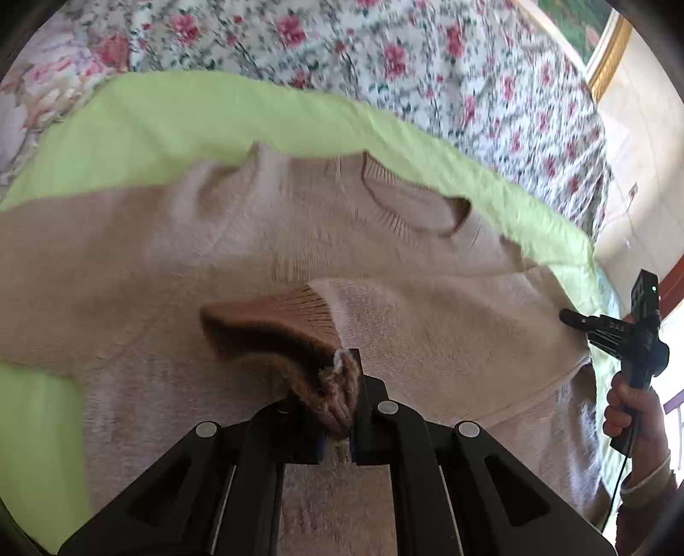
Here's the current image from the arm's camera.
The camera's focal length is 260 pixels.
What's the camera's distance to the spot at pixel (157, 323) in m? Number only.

0.126

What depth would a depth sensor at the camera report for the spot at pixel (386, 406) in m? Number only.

0.086

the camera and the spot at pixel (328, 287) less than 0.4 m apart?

yep

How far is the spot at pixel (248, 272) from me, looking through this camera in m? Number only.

0.163

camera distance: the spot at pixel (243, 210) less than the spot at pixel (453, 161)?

yep

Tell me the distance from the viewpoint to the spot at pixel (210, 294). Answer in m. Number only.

0.146

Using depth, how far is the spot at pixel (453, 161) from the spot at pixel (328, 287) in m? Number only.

0.314

